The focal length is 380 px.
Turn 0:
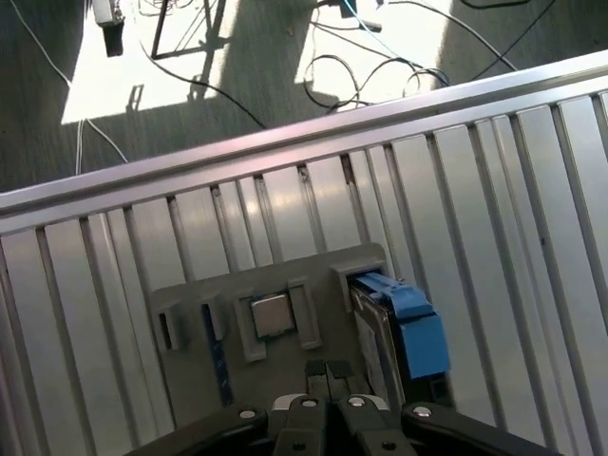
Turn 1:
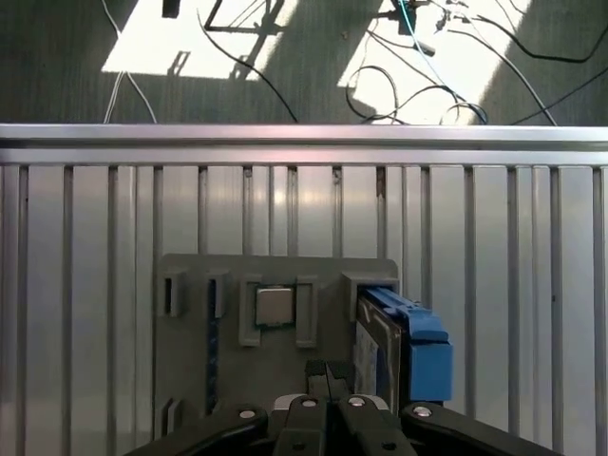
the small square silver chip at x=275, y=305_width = 1.2 inches.
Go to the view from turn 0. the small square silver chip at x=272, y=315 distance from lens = 12.5 inches.
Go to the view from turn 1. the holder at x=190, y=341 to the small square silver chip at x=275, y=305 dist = 3.2 inches.
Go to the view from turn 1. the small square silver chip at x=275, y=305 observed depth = 12.5 inches.
